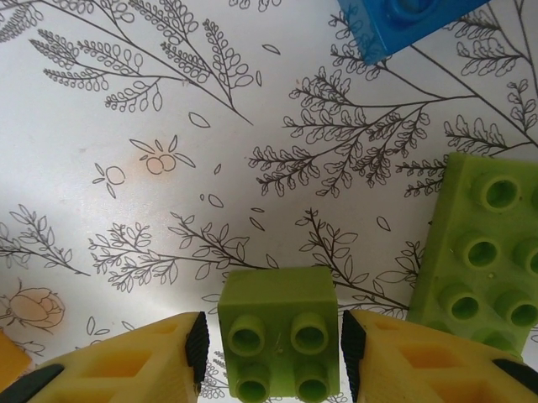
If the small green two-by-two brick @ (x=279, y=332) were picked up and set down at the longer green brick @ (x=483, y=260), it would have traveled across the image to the right.
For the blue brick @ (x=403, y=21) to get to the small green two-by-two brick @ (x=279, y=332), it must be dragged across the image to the left.
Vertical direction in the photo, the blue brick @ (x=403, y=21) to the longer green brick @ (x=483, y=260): down.
